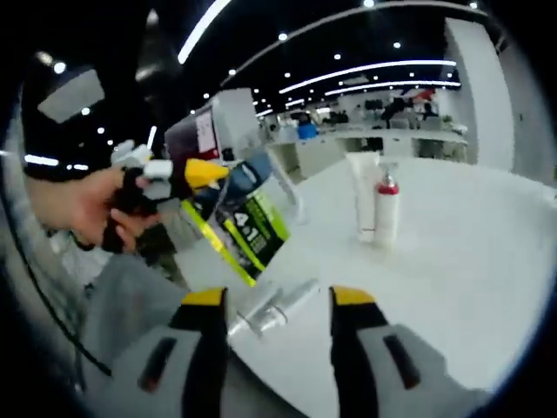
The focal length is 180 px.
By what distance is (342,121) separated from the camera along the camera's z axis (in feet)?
16.330

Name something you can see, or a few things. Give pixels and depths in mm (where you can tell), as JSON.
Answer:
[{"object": "big white table", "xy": [452, 261]}, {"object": "white tube", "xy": [363, 202], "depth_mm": 313}, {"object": "clear bottle", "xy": [271, 312]}, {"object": "red cap", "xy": [388, 188], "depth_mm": 266}]

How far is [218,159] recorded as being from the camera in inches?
24.86

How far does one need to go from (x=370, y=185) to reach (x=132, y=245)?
0.376 metres

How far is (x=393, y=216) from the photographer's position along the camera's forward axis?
27.9 centimetres

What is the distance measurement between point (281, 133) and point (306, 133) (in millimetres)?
641

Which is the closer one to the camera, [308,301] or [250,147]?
[308,301]

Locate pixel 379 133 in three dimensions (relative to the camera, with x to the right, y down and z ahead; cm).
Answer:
(145.9, -107.1, 219.2)

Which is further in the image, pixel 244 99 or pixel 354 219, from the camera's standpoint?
pixel 244 99

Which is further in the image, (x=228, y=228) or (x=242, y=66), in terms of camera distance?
(x=242, y=66)

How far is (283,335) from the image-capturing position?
21.2 centimetres

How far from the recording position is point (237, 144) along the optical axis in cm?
442.1

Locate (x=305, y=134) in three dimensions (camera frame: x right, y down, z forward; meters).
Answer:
(0.460, -1.296, 3.031)

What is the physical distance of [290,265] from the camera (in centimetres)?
35.2

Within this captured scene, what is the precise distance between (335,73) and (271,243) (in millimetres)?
5706

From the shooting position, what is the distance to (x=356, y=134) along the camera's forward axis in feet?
8.355

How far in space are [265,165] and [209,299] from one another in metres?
0.173

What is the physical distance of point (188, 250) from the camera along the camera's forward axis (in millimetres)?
499
